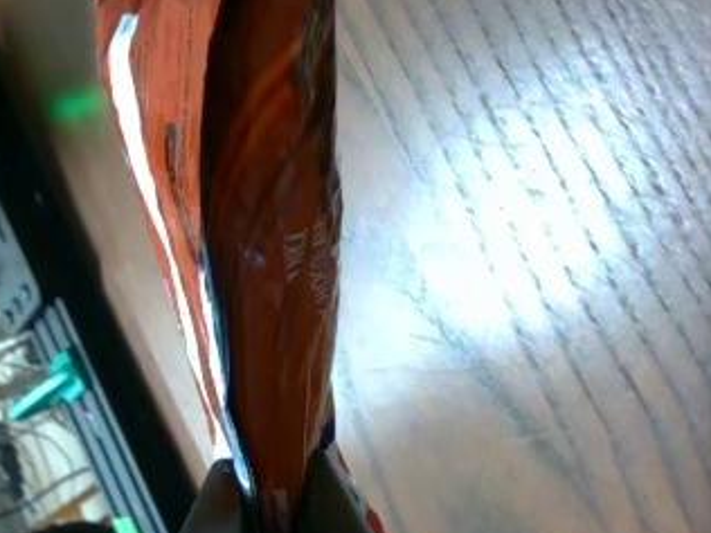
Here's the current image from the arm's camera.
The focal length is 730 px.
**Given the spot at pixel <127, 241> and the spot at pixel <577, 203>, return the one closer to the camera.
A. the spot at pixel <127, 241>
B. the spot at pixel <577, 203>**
B.

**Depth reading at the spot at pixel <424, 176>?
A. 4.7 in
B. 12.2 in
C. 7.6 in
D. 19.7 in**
C.

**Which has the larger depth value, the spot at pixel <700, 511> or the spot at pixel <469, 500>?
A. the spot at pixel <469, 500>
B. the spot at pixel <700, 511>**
A.

